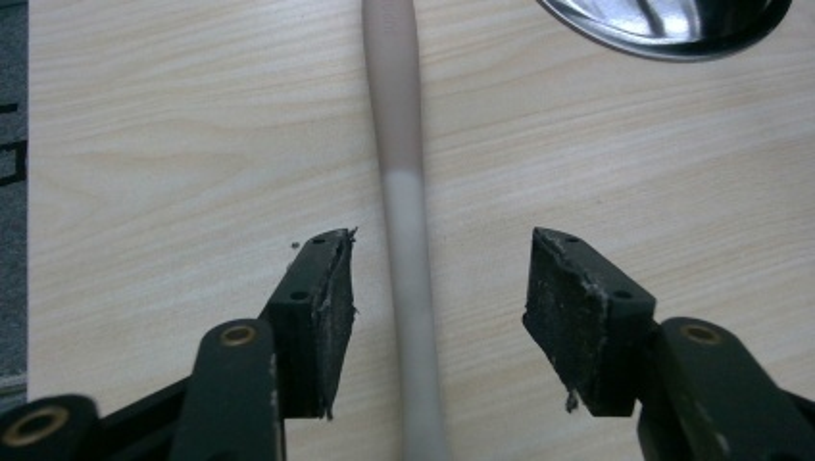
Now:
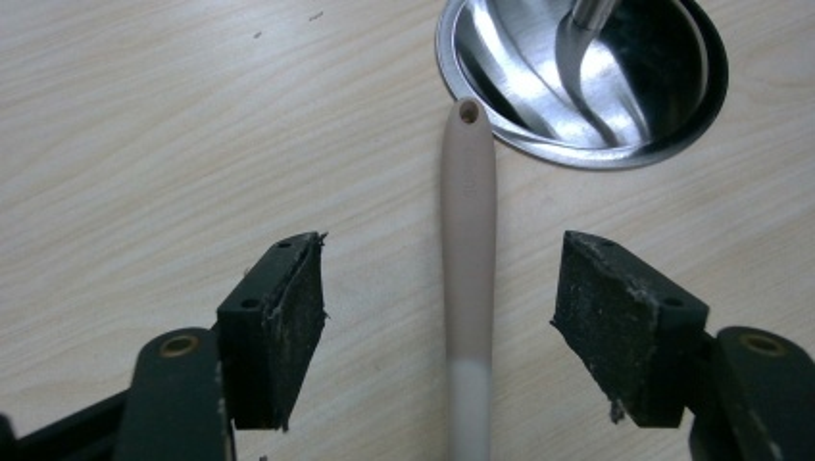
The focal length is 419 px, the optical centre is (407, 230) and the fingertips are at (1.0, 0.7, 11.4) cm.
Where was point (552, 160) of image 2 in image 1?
[601, 40]
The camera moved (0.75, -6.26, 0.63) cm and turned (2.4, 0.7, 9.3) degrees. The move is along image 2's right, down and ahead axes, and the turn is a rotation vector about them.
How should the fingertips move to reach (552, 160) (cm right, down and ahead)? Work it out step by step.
Match in image 1: (601, 40)
Lens distortion: small
With the camera's turn undone = (601, 40) rotated by (-2.4, -0.7, -9.3) degrees = (560, 34)
Parallax in y = 34 - 160 = -126 px
Pixels from centre = 34 - 230 = -196 px
Depth = (focal length · move down - pixels from centre · move ahead) / parallax = (419 · (-6.26) - (-196) · 0.63) / (-126) = (-2622.94 - (-123.48)) / (-126) = -2499.46 / (-126) = 19.8 cm
Right of the camera = (x - centre x) · depth / focal length = (552 - 407) · 19.8 / 419 = 6.9 cm
Down from the camera = (y - centre y) · depth / focal length = (160 - 230) · 19.8 / 419 = -3.3 cm
From the fingertips = (right, down, depth) - fingertips = (6.9, -3.3, 19.8) - (1.0, 0.7, 11.4) = (5.9, -4.0, 8.4) cm
Between the fingers? no
